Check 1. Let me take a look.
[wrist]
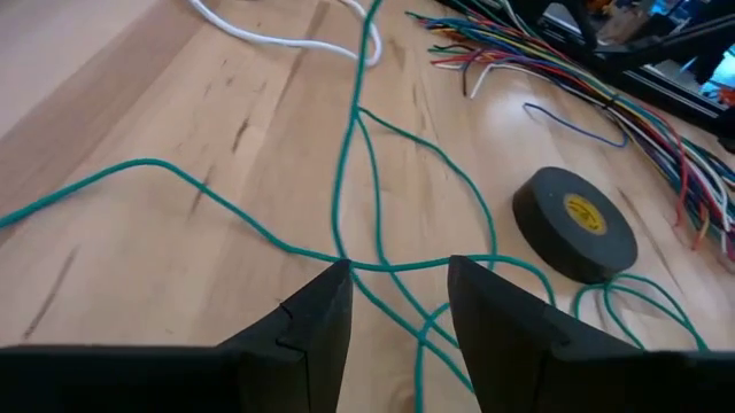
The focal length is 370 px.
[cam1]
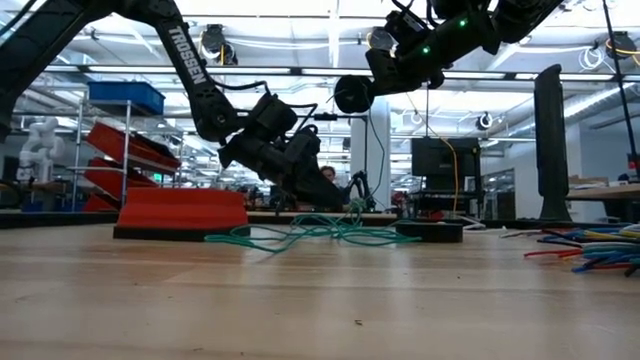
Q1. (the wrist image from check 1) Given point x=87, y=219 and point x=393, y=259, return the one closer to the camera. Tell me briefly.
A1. Comparing point x=87, y=219 and point x=393, y=259, the smaller distance from the camera belongs to point x=87, y=219.

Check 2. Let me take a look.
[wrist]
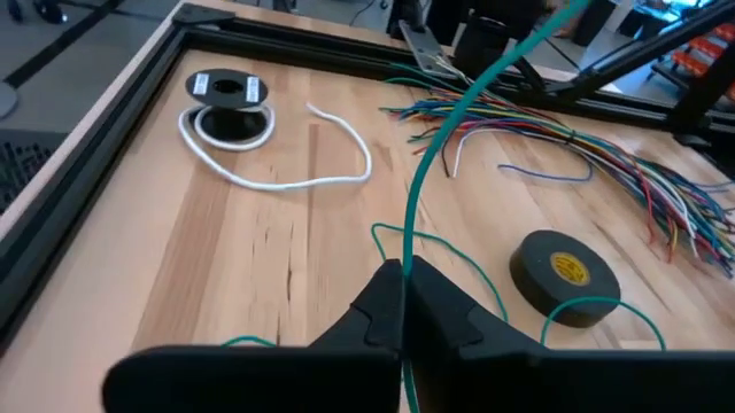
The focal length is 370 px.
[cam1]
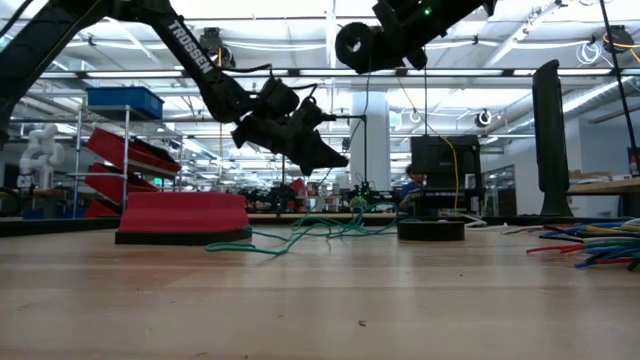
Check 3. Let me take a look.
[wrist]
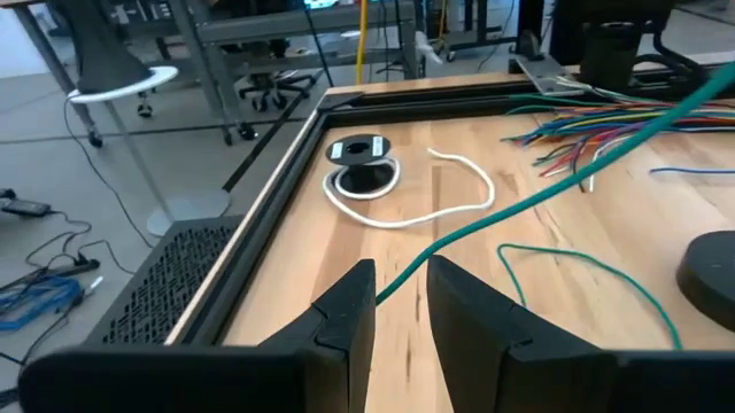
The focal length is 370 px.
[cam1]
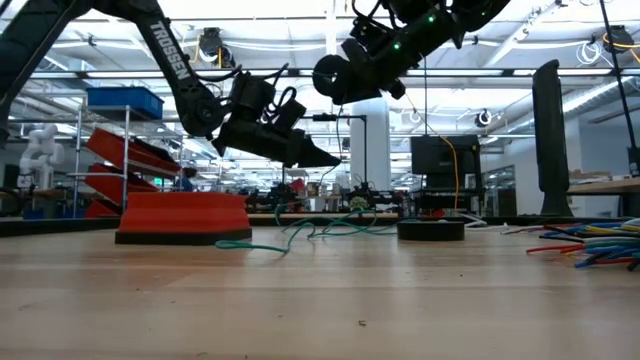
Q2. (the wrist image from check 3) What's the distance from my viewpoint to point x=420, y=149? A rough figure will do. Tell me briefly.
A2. The distance between the lens and point x=420, y=149 is 43cm.

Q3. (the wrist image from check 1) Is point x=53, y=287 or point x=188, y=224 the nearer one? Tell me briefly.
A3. Of the two, point x=53, y=287 and point x=188, y=224, the one nearest the camera is point x=53, y=287.

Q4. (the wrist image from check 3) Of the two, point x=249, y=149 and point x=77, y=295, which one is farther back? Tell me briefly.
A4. Comparing point x=249, y=149 with point x=77, y=295, the object at greater depth is point x=249, y=149.

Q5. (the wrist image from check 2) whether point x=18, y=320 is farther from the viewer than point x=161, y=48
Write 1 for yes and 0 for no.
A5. 0

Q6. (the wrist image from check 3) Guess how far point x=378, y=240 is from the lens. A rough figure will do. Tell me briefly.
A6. Point x=378, y=240 sits 31cm from the camera.

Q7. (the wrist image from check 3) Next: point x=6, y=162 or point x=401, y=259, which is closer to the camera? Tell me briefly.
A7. Between point x=6, y=162 and point x=401, y=259, the one that comes first in depth is point x=401, y=259.

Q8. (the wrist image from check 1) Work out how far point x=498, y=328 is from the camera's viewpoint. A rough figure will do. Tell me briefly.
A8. From the lens, point x=498, y=328 is about 7cm away.

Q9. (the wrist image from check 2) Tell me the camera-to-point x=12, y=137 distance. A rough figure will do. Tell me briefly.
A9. Point x=12, y=137 is at a depth of 50cm.

